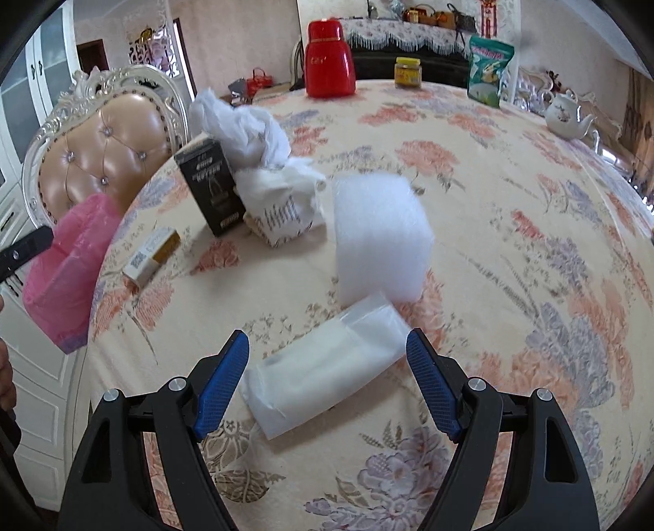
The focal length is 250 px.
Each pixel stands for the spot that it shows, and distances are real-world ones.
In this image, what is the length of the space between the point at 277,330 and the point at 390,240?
0.301 feet

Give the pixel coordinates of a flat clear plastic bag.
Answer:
(327, 368)

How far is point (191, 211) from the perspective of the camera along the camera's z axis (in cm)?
26.1

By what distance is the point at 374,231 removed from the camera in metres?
0.124

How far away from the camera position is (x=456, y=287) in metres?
0.167

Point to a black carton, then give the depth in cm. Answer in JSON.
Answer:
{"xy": [211, 192], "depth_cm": 19.2}

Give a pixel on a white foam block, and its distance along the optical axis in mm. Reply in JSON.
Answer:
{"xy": [380, 237], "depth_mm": 124}

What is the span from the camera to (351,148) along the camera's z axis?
323 millimetres

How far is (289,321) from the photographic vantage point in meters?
0.163

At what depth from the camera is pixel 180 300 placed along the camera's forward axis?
0.181 meters

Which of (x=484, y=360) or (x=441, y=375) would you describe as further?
(x=484, y=360)

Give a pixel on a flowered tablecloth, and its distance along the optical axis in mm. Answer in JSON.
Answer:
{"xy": [491, 229], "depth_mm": 204}

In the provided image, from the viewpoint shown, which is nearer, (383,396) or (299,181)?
(383,396)

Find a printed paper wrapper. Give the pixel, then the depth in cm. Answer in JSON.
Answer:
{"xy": [282, 221], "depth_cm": 19.1}

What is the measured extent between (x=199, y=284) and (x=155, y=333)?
0.056 m

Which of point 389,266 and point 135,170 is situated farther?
point 135,170

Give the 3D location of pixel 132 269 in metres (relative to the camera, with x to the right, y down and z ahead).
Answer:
(-0.188, -0.001, 0.188)

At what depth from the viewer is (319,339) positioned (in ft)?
0.413

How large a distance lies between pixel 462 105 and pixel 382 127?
0.368 m

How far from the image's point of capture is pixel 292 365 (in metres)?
0.118

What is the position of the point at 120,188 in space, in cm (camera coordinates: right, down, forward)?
(-52.5, -20.5, 45.0)

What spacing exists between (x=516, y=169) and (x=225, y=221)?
401mm
